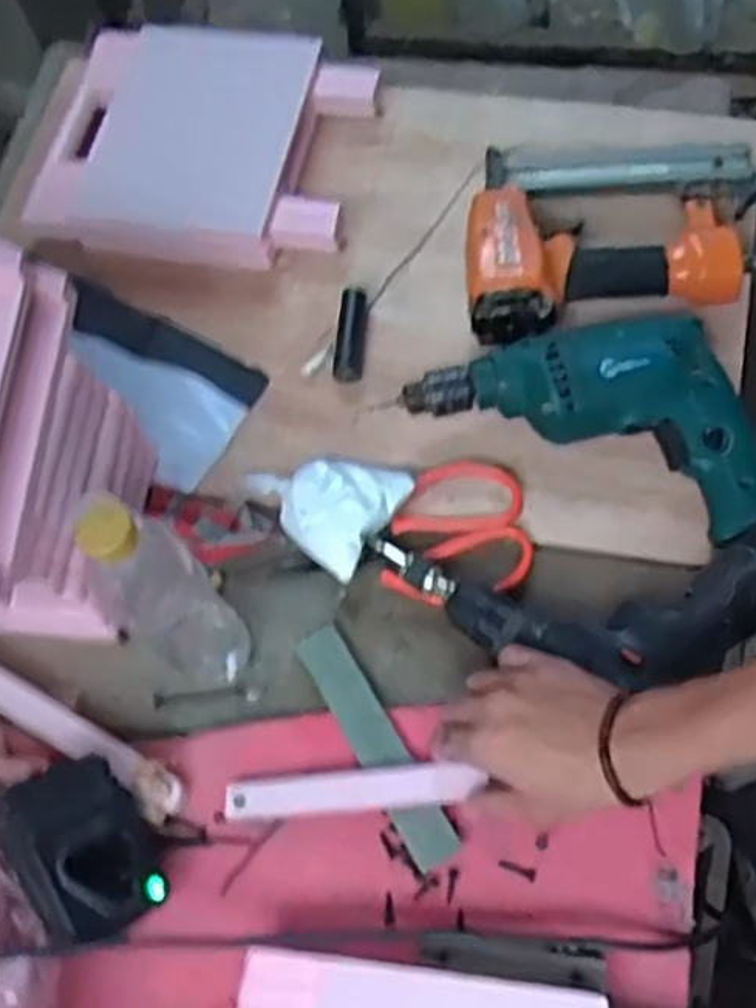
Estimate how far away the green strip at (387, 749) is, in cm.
64.4
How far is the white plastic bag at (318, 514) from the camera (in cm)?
70.0
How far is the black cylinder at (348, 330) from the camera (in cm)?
76.0
